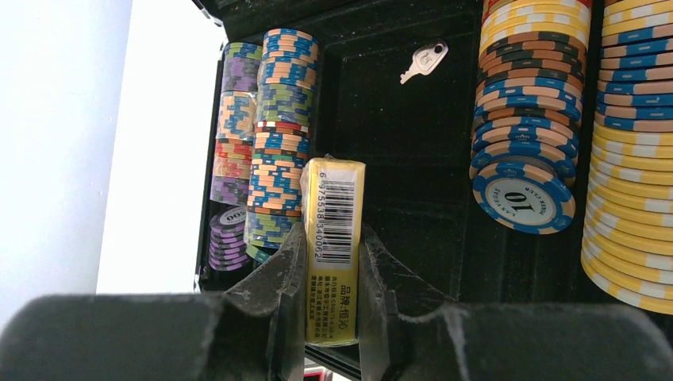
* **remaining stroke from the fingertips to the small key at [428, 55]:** 10 cm
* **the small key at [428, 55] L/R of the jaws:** right
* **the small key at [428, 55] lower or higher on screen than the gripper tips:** higher
